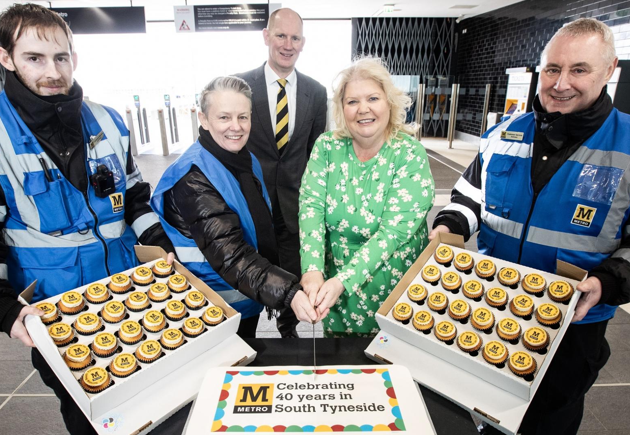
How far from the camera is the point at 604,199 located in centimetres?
121

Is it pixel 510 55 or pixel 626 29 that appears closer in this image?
pixel 626 29

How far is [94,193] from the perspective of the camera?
51.6 inches

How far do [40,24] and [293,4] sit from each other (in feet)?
28.6

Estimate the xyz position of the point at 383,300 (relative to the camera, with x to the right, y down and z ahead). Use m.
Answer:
(0.25, 0.31, 1.51)

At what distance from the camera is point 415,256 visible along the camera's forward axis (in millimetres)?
1505

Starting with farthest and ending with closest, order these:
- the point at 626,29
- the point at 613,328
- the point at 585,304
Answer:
1. the point at 626,29
2. the point at 613,328
3. the point at 585,304

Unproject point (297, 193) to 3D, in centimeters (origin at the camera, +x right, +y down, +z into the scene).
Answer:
(-11, -15, 256)

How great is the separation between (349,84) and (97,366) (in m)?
1.16

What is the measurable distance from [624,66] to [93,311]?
6154 mm

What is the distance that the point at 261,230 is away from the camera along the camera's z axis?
153 centimetres

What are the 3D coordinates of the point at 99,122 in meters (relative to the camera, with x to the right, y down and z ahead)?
(-0.73, -0.32, 1.40)

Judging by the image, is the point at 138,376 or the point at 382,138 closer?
the point at 138,376

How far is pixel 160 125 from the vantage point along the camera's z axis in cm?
892

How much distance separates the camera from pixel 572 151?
1271mm

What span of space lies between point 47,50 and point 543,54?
150 cm

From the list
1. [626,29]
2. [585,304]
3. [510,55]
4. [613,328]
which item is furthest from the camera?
[510,55]

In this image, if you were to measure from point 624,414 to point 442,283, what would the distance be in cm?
160

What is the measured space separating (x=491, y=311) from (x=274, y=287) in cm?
60

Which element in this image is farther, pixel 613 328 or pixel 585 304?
pixel 613 328

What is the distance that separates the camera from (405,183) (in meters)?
1.42

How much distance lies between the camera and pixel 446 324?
1035 mm

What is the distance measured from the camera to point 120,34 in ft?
29.5
